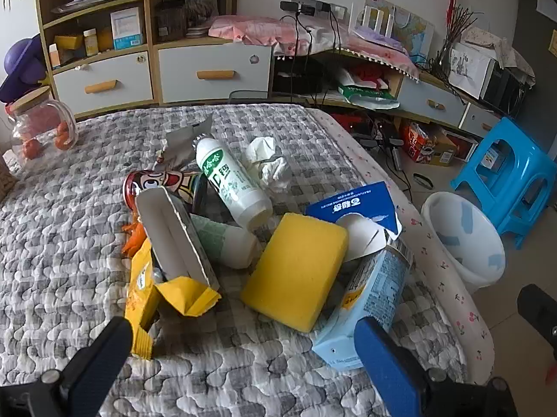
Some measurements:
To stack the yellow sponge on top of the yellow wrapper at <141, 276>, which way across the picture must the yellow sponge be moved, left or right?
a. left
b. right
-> a.
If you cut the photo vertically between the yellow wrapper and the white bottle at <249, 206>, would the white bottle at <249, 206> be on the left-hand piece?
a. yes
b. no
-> b.
